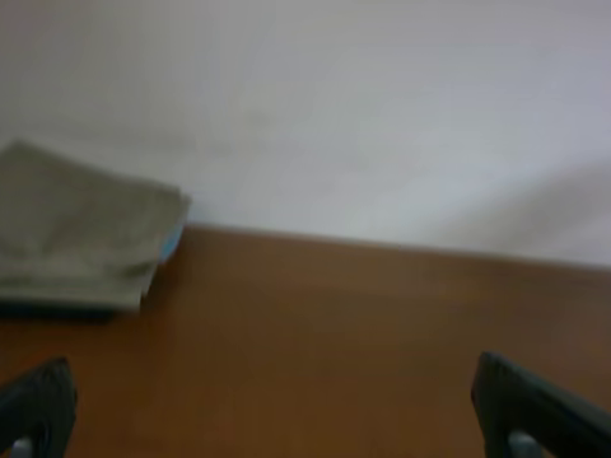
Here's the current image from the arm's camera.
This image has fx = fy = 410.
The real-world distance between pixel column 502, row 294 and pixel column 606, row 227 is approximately 243 millimetres.
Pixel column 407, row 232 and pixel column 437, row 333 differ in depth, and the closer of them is pixel column 437, row 333.
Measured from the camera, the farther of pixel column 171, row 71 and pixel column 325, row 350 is pixel column 171, row 71.
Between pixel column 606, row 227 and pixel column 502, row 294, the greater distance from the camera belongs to pixel column 606, row 227.
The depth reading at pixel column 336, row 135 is 595 millimetres.
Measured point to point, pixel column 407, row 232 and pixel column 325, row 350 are 308 millimetres apart.
